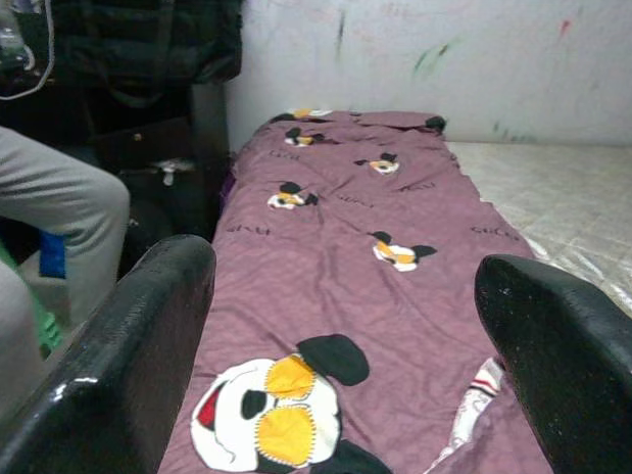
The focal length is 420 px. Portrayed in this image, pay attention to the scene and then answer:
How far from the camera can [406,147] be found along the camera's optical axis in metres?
1.27

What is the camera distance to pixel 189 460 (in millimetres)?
423

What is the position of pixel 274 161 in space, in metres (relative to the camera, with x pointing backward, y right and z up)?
(-1.157, -0.116, 0.208)

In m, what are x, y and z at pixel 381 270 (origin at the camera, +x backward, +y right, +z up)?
(-0.726, 0.114, -0.058)

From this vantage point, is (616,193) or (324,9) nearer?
(616,193)

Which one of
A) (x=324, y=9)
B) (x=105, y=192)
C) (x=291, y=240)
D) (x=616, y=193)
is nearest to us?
(x=291, y=240)

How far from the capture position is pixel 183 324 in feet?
0.26

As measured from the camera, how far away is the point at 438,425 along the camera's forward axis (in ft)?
1.51

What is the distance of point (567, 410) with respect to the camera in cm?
6.8

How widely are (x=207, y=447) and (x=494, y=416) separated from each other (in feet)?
0.99

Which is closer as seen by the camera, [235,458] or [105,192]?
[235,458]

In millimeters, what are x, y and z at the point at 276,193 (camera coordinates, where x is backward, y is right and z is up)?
(-998, -95, 104)

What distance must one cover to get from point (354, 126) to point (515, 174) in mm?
514

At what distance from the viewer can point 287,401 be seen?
48.5cm

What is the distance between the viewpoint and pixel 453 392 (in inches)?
19.71

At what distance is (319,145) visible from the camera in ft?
4.18

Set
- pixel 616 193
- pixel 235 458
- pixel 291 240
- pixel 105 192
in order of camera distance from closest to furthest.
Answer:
1. pixel 235 458
2. pixel 291 240
3. pixel 105 192
4. pixel 616 193

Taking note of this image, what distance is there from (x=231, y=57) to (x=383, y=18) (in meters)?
0.55

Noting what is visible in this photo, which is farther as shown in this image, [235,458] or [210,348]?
[210,348]

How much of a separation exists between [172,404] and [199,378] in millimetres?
480

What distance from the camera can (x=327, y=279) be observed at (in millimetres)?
697

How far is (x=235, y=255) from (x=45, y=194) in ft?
1.35

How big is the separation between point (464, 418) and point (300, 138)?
1013 millimetres
